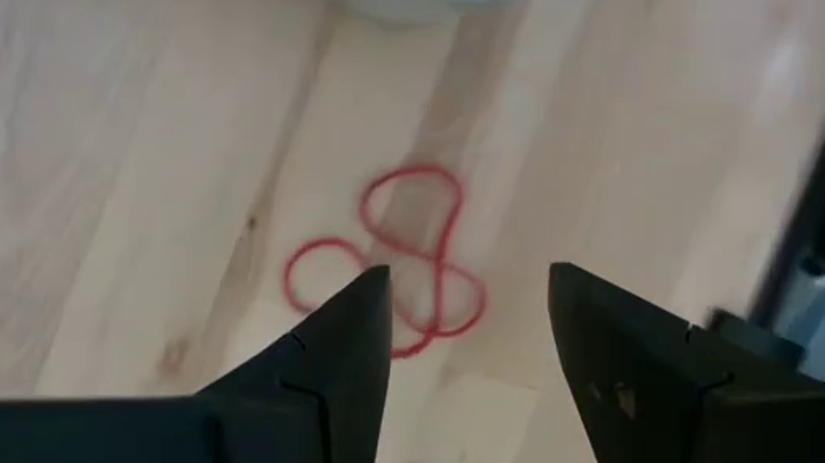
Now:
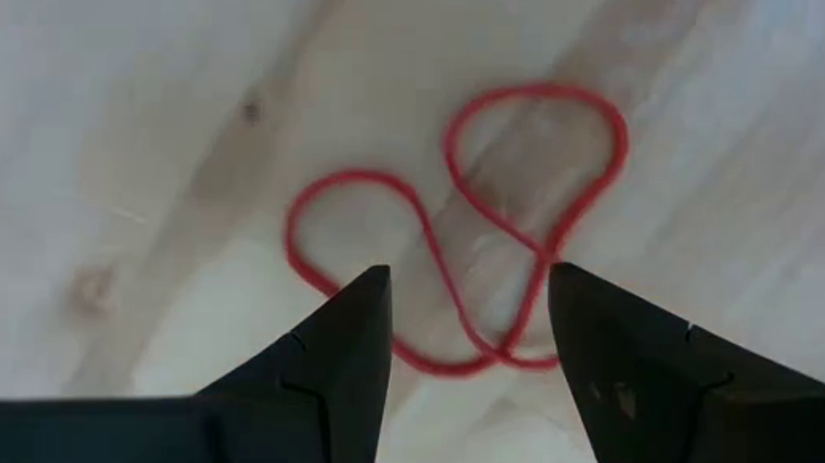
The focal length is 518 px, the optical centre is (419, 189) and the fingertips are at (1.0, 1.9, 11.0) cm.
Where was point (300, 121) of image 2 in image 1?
[279, 222]
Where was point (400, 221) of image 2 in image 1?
[348, 265]
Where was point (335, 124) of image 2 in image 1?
[298, 218]
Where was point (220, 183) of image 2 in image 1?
[242, 270]
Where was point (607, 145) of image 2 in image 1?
[452, 191]
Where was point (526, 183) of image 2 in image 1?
[414, 225]
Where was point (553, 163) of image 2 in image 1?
[425, 209]
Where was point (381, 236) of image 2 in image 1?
[339, 276]
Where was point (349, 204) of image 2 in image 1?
[316, 262]
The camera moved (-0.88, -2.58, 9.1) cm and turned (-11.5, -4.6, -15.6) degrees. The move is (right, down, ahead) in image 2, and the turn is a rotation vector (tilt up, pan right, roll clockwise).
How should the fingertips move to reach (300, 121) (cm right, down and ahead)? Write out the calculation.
Same point in image 1: (279, 222)
Lens distortion: small
Corrected for the turn = (279, 222) rotated by (11.5, 4.6, 15.6) degrees = (331, 86)
Parallax in y = 86 − 121 = -35 px
Pixels from centre = 86 − 189 = -103 px
Depth = (focal length × move down − pixels from centre × move ahead) / parallax = (518 × (-2.58) − (-103) × 9.1) / (-35) = (-1336.44 − (-937.3)) / (-35) = -399.14 / (-35) = 11.4 cm
Right of the camera = (x − centre x) × depth / focal length = (300 − 419) × 11.4 / 518 = -2.6 cm
Down from the camera = (y − centre y) × depth / focal length = (121 − 189) × 11.4 / 518 = -1.5 cm
Offset = (right, down, depth) − fingertips = (-2.6, -1.5, 11.4) − (1.0, 1.9, 11.0) = (-3.6, -3.4, 0.4) cm
If I closed now, would that point be between the fingertips? no
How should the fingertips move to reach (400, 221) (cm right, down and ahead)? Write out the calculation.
Same point in image 1: (348, 265)
Lens distortion: small
Corrected for the turn = (348, 265) rotated by (11.5, 4.6, 15.6) degrees = (386, 146)
Parallax in y = 146 − 221 = -75 px
Pixels from centre = 146 − 189 = -43 px
Depth = (focal length × move down − pixels from centre × move ahead) / parallax = (518 × (-2.58) − (-43) × 9.1) / (-75) = (-1336.44 − (-391.3)) / (-75) = -945.14 / (-75) = 12.6 cm
Right of the camera = (x − centre x) × depth / focal length = (400 − 419) × 12.6 / 518 = -0.5 cm
Down from the camera = (y − centre y) × depth / focal length = (221 − 189) × 12.6 / 518 = 0.8 cm
Offset = (right, down, depth) − fingertips = (-0.5, 0.8, 12.6) − (1.0, 1.9, 11.0) = (-1.5, -1.1, 1.6) cm
If I closed now, would that point be between the fingertips? no
